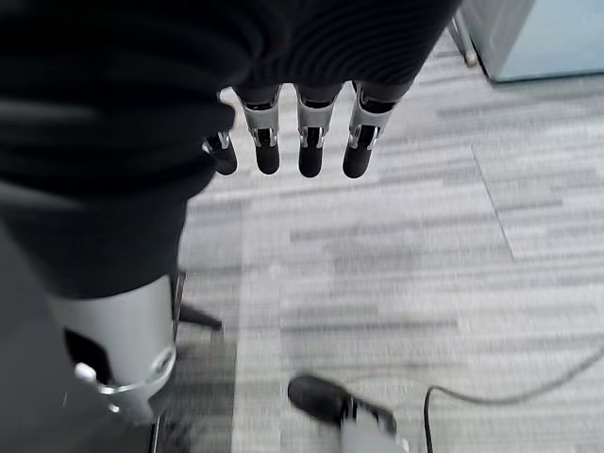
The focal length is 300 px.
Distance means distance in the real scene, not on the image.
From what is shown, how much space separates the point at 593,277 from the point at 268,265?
1.932 ft

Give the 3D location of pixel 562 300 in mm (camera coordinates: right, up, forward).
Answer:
(475, -102, 514)

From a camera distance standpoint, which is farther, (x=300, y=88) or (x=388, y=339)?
(x=388, y=339)

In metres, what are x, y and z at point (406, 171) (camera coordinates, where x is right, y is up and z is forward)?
(0.269, 0.158, 0.673)

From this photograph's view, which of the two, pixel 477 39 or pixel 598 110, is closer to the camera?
pixel 598 110

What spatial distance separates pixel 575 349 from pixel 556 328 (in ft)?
0.126

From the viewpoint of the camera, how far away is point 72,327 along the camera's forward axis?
0.062m

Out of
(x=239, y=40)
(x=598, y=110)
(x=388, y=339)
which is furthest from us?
(x=598, y=110)

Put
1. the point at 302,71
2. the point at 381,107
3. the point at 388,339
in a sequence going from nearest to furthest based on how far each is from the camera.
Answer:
the point at 302,71 → the point at 381,107 → the point at 388,339

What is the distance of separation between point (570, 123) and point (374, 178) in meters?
0.437

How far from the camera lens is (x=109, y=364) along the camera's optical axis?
69mm

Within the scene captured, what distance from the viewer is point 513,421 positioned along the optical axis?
0.459 meters

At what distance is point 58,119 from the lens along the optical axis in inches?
1.60

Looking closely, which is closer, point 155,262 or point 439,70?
point 155,262

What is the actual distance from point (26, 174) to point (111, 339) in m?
0.038

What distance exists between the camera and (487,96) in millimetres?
713

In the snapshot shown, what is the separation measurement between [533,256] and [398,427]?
1.291 ft

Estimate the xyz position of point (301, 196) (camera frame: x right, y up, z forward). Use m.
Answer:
(0.034, 0.105, 0.698)

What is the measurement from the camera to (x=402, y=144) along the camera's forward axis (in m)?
0.703

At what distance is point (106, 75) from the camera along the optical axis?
42 millimetres

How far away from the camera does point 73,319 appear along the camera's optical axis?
60 mm

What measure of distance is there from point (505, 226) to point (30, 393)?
2.375 feet

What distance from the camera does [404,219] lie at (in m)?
0.627
